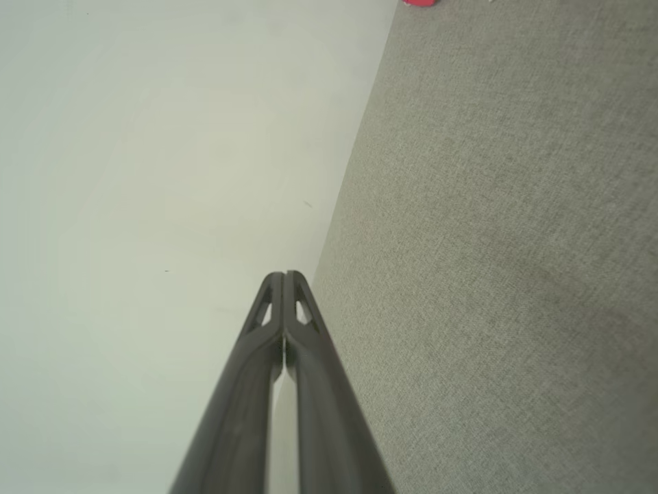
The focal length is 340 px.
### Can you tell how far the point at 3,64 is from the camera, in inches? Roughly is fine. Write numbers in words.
fifteen inches

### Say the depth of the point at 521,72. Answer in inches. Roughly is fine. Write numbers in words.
eight inches

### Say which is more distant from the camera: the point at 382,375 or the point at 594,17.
the point at 382,375

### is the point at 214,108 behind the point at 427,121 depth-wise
yes

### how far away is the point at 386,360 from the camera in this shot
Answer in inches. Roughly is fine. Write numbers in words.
ten inches

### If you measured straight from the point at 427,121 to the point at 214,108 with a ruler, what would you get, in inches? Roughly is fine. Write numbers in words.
thirteen inches

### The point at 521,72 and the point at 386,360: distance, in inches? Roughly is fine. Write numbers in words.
eight inches

